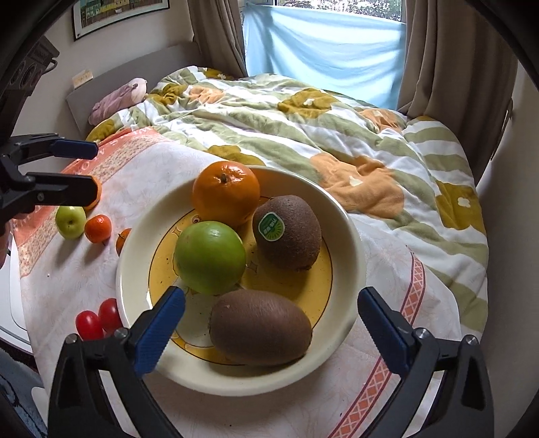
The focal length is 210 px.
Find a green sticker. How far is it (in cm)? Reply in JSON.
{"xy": [272, 225], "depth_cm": 14.5}
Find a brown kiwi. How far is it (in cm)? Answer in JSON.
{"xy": [290, 241], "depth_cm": 14.1}
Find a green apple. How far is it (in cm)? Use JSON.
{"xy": [210, 257], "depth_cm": 12.7}
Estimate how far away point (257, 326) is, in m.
0.108
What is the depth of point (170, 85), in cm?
95.4
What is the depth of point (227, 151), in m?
0.601
